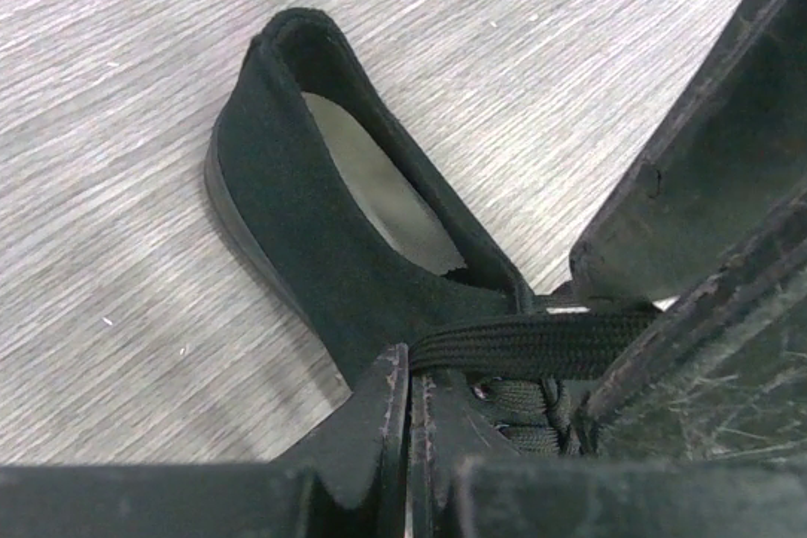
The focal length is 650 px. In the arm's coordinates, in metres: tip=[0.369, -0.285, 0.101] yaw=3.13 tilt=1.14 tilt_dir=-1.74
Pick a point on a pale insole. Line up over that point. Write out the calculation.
Pale insole: pixel (398, 213)
Going straight down, the gripper lands at: (330, 389)
Gap right in the picture ~ 0.010 m
Gap up in the picture ~ 0.050 m
Picture right, in the arm's axes = (cos(yaw), sin(yaw)) = (cos(3.13), sin(3.13)) = (-1.000, 0.012)
Picture up, in the arm's axes = (-sin(yaw), cos(yaw)) = (-0.012, -1.000)
Move = gap right * picture right + gap up * picture up = 0.010 * (-1.000, 0.012) + 0.050 * (-0.012, -1.000) = (-0.011, -0.050) m
New position = tip + move = (0.369, -0.285) + (-0.011, -0.050) = (0.358, -0.335) m
Distance to move = sqrt((-0.011)**2 + (-0.050)**2) = 0.051 m
Lined up to begin with (within 0.02 m)? 0.051 >= 0.02, so no
